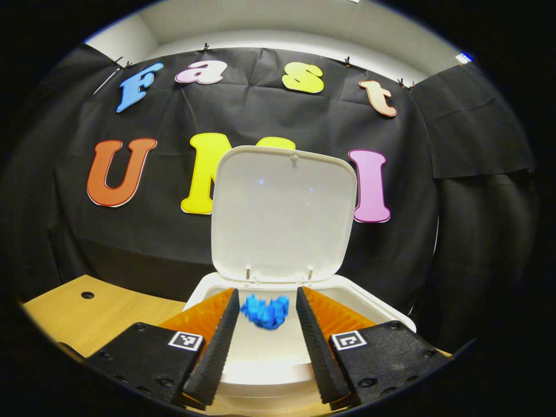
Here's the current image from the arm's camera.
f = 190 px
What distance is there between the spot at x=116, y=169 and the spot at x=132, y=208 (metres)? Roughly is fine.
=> 0.17
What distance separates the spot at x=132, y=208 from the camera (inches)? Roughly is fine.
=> 17
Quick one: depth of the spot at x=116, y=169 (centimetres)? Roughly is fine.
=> 42
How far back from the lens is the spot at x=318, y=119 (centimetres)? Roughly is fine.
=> 59
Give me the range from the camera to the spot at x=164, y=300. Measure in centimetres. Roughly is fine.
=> 42
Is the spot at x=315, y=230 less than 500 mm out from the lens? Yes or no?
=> Yes
